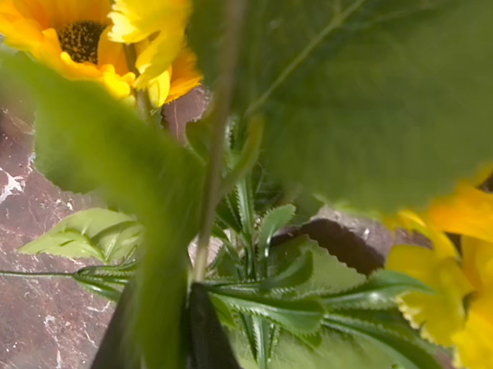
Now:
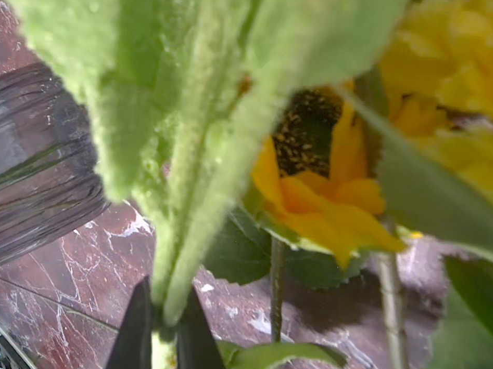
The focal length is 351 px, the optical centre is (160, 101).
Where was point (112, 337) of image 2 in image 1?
out of view
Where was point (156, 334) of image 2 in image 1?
moved
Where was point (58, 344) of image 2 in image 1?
out of view
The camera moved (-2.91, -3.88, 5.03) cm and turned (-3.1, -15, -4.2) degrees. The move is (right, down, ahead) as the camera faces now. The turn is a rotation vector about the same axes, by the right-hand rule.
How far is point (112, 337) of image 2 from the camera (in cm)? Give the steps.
Same point in image 1: out of view, so can't triangulate
Estimated depth: about 31.7 cm
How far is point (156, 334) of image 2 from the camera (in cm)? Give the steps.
Same point in image 1: it moved, so can't triangulate
Estimated depth: about 8.3 cm
